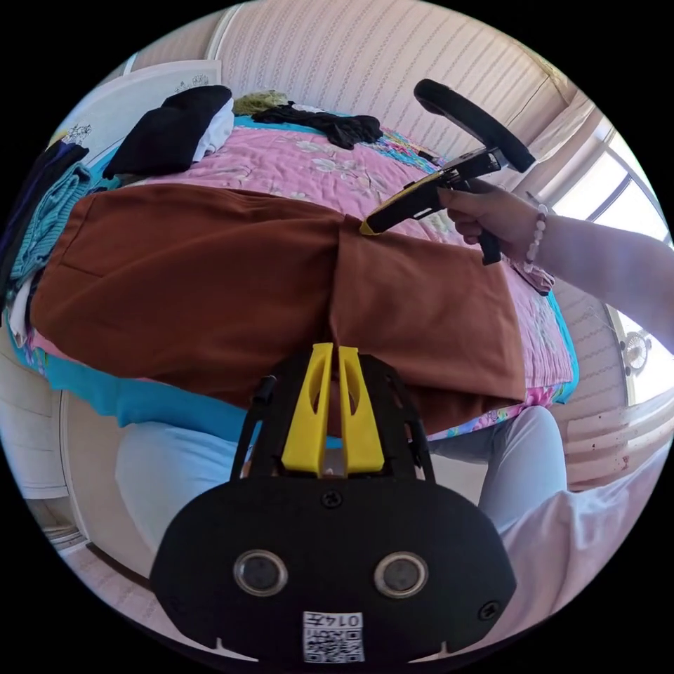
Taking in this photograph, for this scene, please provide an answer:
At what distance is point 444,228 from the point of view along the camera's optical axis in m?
0.392

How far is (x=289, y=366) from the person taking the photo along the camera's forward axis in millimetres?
100

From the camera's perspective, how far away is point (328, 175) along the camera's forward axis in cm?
32.8

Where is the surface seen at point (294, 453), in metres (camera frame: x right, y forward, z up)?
(-0.016, 0.062, -0.038)

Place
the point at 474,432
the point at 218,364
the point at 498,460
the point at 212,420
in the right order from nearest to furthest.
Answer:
the point at 218,364 → the point at 212,420 → the point at 498,460 → the point at 474,432

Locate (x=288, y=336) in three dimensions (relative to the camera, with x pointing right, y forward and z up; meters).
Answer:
(-0.044, 0.167, 0.007)

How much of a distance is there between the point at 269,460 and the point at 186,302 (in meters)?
0.153

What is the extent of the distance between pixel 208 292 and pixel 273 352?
3.14 inches

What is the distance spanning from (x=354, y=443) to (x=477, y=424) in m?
0.359

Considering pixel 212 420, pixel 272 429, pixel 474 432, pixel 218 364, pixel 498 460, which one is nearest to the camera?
pixel 272 429

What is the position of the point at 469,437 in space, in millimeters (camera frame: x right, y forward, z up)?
(381, 464, -271)

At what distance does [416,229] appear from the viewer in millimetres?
346

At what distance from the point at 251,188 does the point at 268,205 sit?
0.279 feet

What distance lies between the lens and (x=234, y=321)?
0.498 ft

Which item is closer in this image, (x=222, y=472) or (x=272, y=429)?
(x=272, y=429)

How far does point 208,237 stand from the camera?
0.151 m

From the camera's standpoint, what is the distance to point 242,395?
0.150 meters

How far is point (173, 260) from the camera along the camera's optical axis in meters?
0.131

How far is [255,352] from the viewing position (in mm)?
156

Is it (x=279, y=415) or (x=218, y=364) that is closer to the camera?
(x=279, y=415)

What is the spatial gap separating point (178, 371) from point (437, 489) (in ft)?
0.601

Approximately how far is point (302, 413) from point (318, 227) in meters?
0.210

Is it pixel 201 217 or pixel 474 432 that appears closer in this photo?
pixel 201 217
